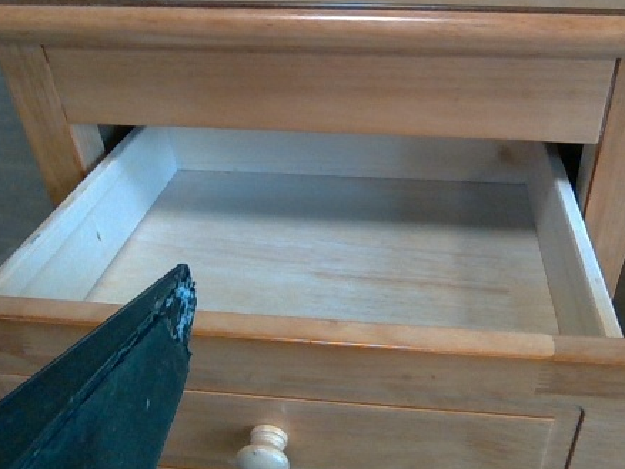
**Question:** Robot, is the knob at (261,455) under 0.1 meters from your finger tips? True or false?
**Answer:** false

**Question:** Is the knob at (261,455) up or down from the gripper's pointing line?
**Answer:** down

